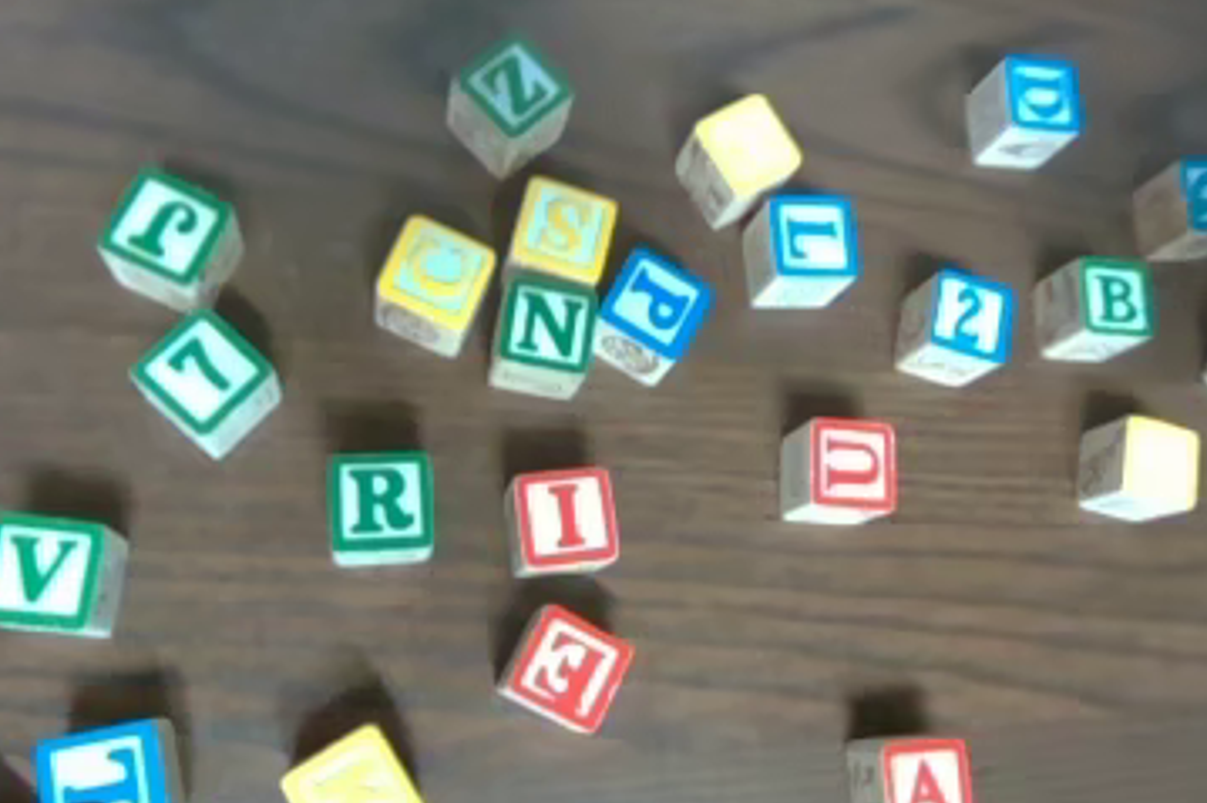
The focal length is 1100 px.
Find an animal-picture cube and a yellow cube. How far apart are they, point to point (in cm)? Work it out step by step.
Animal-picture cube: pixel (55, 562), depth ≈ 30.1 cm
Yellow cube: pixel (354, 791), depth ≈ 30.9 cm
Offset across the image ≈ 10.4 cm
Depth offset = 30.9 - 30.1 = 0.8 cm
Straight-line distance = √(offset across the image² + depth offset²) = √(10.4² + 0.8²) = 10.4 cm
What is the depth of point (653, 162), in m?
0.404
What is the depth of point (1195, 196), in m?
0.424
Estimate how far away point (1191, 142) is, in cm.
46.9
